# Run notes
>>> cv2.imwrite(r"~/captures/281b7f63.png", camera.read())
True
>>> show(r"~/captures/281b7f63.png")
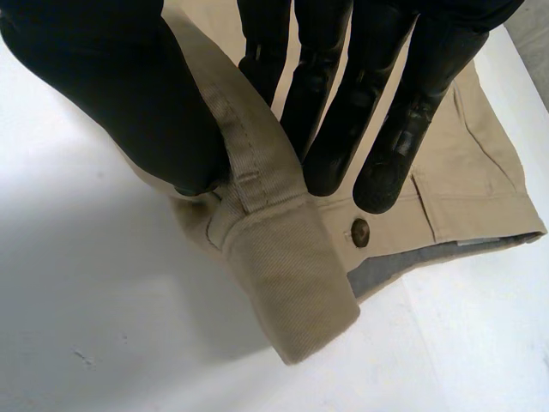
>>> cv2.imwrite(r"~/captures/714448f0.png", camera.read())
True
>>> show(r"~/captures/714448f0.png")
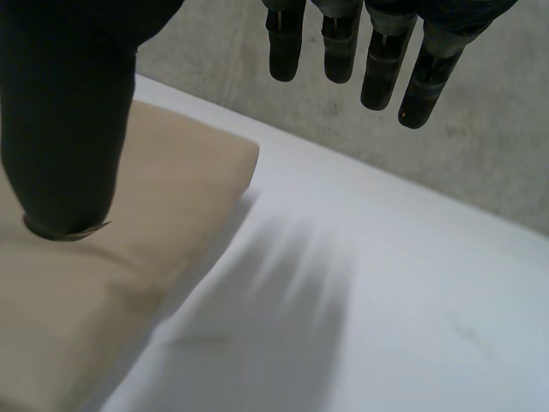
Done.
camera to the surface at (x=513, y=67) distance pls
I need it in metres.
Approximately 0.508 m
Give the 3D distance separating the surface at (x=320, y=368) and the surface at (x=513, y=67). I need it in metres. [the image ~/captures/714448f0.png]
Approximately 0.550 m
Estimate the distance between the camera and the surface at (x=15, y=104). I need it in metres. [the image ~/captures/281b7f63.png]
Approximately 0.150 m
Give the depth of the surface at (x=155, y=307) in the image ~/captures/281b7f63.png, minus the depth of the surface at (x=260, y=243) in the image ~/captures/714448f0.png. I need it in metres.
-0.143 m
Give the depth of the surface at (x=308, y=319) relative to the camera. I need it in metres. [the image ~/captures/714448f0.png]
Approximately 0.233 m
